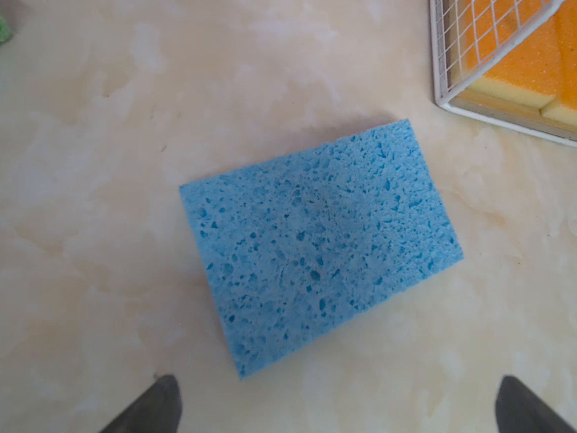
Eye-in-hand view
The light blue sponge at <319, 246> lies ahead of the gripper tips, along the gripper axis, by 6cm.
